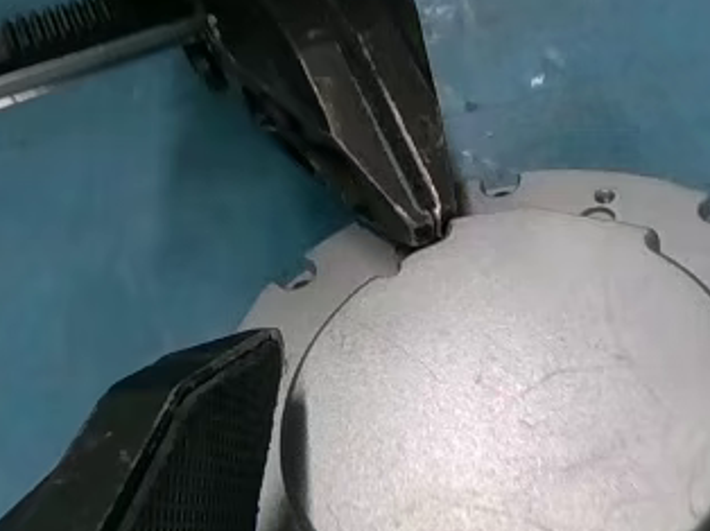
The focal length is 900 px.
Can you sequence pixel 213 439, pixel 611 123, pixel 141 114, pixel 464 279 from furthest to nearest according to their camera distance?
pixel 141 114 → pixel 611 123 → pixel 464 279 → pixel 213 439

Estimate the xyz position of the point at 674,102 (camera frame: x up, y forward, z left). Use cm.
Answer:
(3.4, 17.9, -6.7)

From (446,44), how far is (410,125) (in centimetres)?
9.6

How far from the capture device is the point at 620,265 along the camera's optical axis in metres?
0.107

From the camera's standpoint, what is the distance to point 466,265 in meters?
0.113

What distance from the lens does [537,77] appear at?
0.642ft

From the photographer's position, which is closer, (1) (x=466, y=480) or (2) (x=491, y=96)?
(1) (x=466, y=480)

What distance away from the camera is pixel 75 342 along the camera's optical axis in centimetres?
18.4

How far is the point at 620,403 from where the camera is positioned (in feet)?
0.309

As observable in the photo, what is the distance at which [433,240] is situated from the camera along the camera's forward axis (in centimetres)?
11.9

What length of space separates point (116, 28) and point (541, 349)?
0.350 feet

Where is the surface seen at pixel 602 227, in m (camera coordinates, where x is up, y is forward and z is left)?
(0.005, 0.112, -0.032)

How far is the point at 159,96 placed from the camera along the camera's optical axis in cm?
23.1

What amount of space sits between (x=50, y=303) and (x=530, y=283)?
4.70 inches

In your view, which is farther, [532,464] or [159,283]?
[159,283]

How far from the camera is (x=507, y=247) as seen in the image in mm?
114

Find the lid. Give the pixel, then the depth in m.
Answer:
(530, 414), 0.096 m
